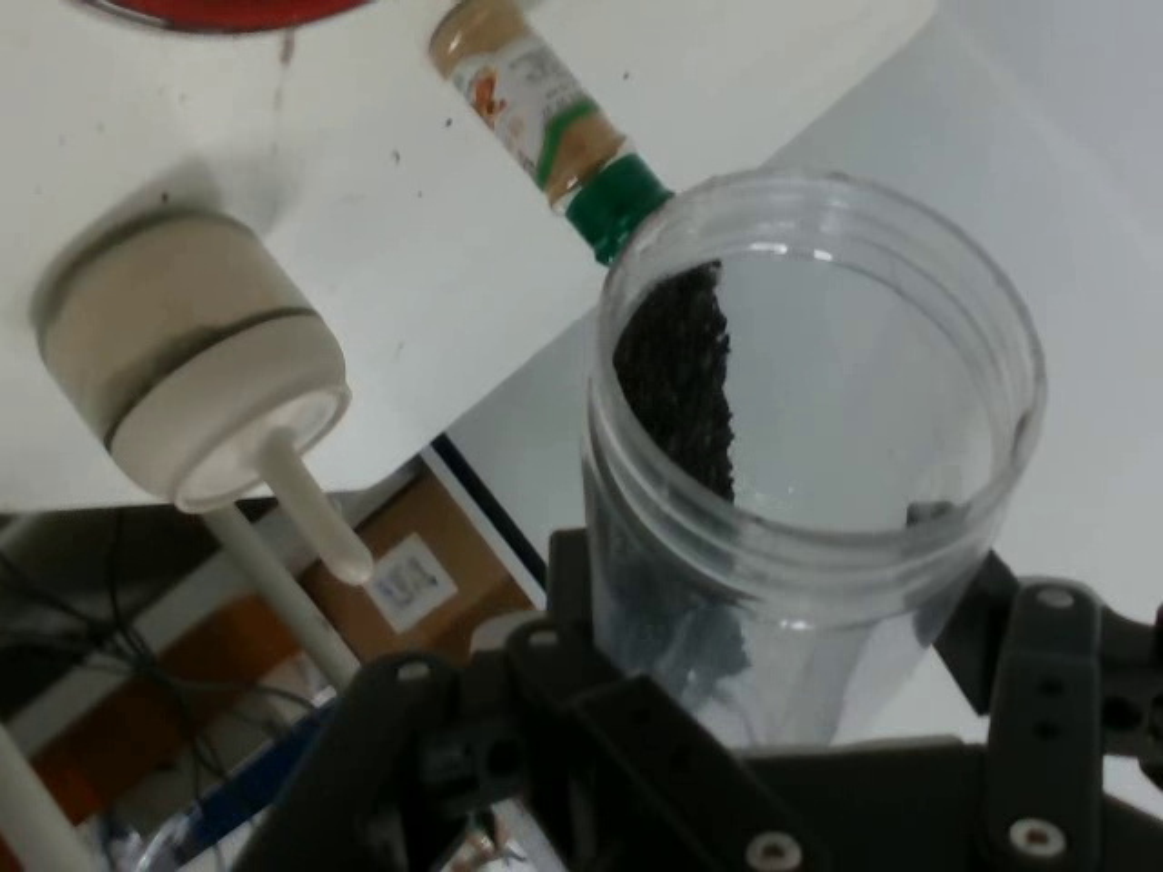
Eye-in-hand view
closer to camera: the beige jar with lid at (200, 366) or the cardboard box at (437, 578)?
beige jar with lid
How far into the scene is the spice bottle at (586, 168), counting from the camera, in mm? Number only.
373
